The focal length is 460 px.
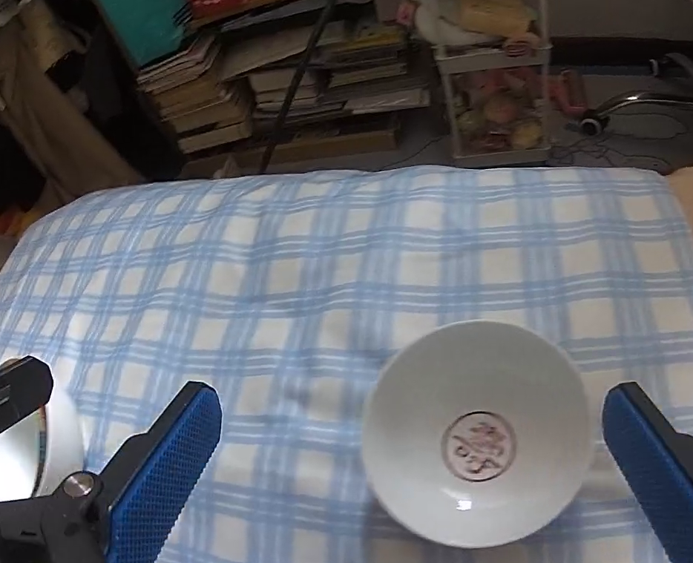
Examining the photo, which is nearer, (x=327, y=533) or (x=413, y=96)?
(x=327, y=533)

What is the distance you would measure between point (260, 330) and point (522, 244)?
0.203 m

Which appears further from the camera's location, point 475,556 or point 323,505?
point 323,505

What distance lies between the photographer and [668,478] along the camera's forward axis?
2.51 inches

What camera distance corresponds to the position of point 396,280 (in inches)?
12.75

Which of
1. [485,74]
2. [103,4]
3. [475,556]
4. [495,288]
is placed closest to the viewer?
[475,556]

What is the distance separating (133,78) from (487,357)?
116.8 centimetres

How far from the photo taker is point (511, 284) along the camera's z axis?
0.295 meters

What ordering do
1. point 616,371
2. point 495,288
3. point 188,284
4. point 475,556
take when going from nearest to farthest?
point 475,556
point 616,371
point 495,288
point 188,284

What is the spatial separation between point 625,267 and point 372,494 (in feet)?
0.727

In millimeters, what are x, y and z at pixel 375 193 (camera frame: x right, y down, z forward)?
(24, -74, 386)

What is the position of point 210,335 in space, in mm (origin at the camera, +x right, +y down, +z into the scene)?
(-109, 43, 353)

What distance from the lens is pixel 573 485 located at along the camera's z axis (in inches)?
6.94

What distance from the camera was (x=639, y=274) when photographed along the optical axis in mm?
263

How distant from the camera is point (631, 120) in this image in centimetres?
87.4

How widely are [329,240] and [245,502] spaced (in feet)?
0.682

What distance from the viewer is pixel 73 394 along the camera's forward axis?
14.00 inches

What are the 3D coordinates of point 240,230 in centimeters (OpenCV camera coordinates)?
(-9.6, -4.5, 40.4)

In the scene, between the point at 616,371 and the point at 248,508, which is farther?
the point at 248,508

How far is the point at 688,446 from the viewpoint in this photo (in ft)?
0.215

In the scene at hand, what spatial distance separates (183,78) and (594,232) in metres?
0.956

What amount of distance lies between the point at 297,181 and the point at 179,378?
0.218 metres

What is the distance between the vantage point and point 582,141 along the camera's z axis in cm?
88.7
